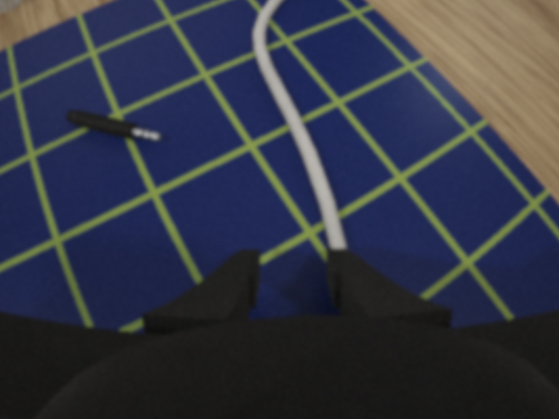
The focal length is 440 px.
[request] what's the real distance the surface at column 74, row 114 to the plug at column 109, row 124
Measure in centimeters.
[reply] 2.1 centimetres.
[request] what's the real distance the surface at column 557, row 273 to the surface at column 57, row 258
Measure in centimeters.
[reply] 22.2 centimetres.
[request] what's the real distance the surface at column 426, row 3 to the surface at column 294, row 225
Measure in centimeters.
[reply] 17.1 centimetres.
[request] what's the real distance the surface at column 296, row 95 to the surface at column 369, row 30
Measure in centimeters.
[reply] 6.5 centimetres.
